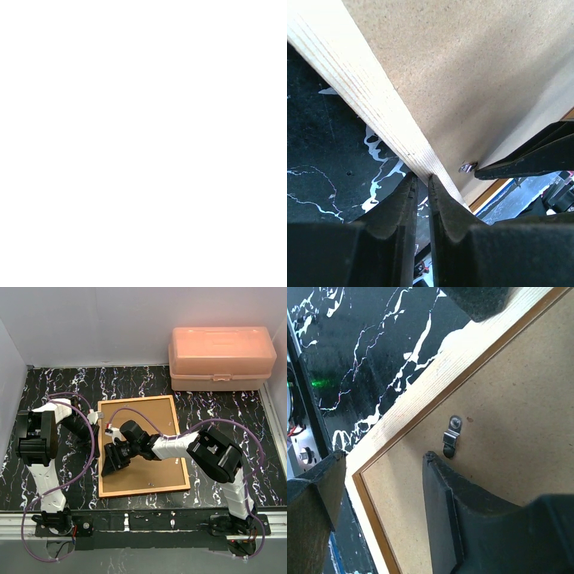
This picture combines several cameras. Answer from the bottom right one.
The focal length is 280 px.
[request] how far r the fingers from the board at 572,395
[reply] ~9.2 centimeters
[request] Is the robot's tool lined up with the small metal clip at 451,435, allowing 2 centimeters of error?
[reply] no
